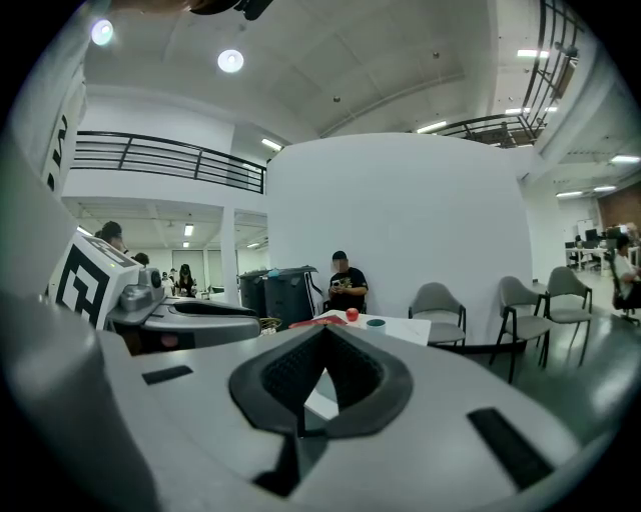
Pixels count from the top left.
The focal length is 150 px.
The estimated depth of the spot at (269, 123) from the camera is 3.6 metres.
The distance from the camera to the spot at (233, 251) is 2.7 metres.
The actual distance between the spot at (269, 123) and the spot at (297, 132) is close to 1.1 metres.
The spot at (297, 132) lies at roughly 4.4 metres from the camera.
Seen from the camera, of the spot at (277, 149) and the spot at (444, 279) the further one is the spot at (277, 149).
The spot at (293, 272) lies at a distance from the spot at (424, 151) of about 2.0 metres.
